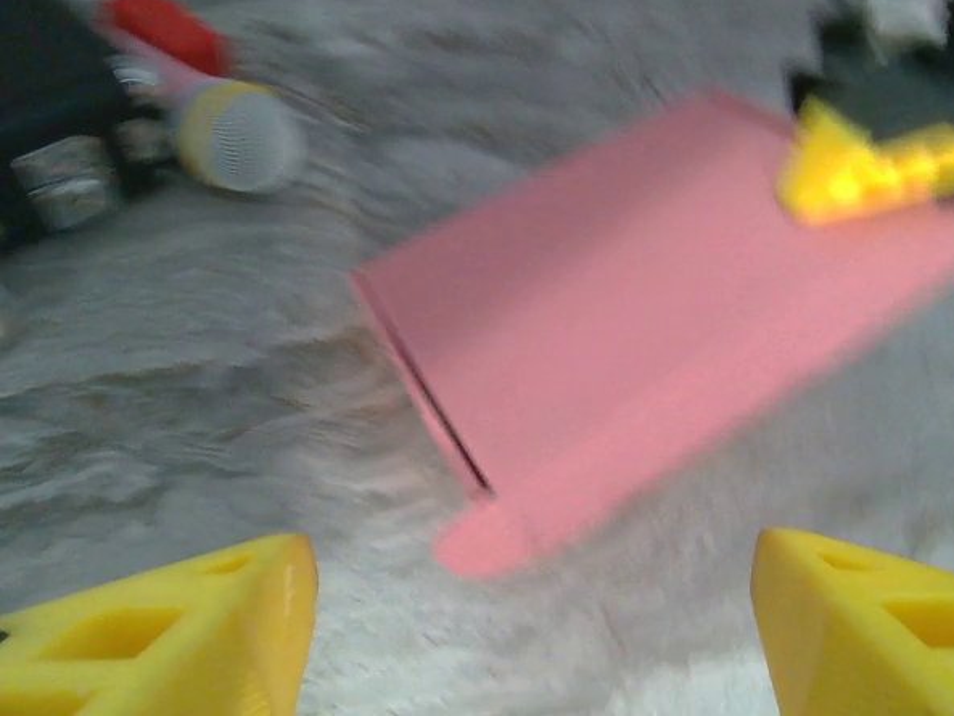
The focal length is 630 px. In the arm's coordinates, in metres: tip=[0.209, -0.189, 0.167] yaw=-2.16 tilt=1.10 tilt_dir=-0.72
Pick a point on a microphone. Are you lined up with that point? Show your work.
Microphone: pixel (242, 144)
Spot straight below the gripper: (416, 693)
Gap right in the image ≈ -0.106 m
Gap up in the image ≈ 0.211 m
Image right, in the arm's axes = (cos(yaw), sin(yaw)) = (cos(-2.16), sin(-2.16)) = (-0.556, -0.831)
Image up, in the arm's axes = (-sin(yaw), cos(yaw)) = (0.831, -0.556)
Move = gap right × image right + gap up × image up = -0.106 × (-0.556, -0.831) + 0.211 × (0.831, -0.556) = (0.234, -0.029) m
New position = tip + move = (0.209, -0.189) + (0.234, -0.029) = (0.443, -0.218) m
Distance to move = √(0.234² + (-0.029)²) = 0.236 m
Lined up (within 0.02 m)? 0.236 ≥ 0.02, so no
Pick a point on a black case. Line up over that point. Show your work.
Black case: pixel (73, 156)
Spot straight below the gripper: (416, 693)
Gap right in the image ≈ -0.161 m
Gap up in the image ≈ 0.175 m
Image right, in the arm's axes = (cos(yaw), sin(yaw)) = (cos(-2.16), sin(-2.16)) = (-0.556, -0.831)
Image up, in the arm's axes = (-sin(yaw), cos(yaw)) = (0.831, -0.556)
Move = gap right × image right + gap up × image up = -0.161 × (-0.556, -0.831) + 0.175 × (0.831, -0.556) = (0.235, 0.036) m
New position = tip + move = (0.209, -0.189) + (0.235, 0.036) = (0.444, -0.153) m
Distance to move = √(0.235² + 0.036²) = 0.238 m
Lined up to begin with (within 0.02 m)? 0.238 ≥ 0.02, so no
